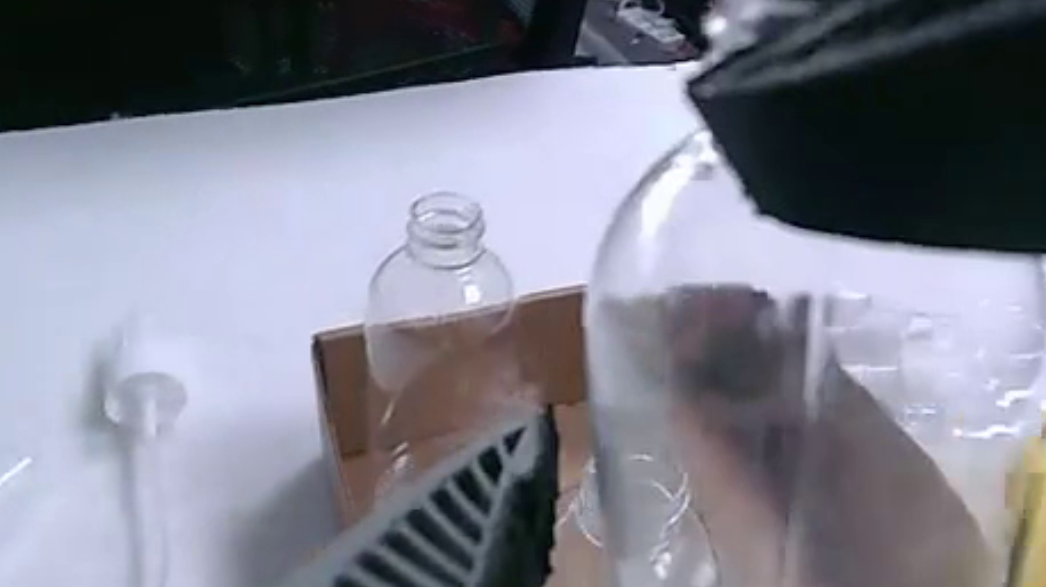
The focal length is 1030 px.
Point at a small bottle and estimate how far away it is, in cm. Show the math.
Pixel: (439, 309)
Opposite edges: (366, 350), (510, 321)
Apparent size = √((510 - 366)² + (350 - 321)²) = 147 px
Actual size ≈ 3.8 cm
Distance = focal length · actual size / apparent size = 1030 · 3.8 / 147 = 26.6 cm
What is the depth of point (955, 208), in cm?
6.4
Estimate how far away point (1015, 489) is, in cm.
10.9
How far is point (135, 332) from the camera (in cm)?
37.4
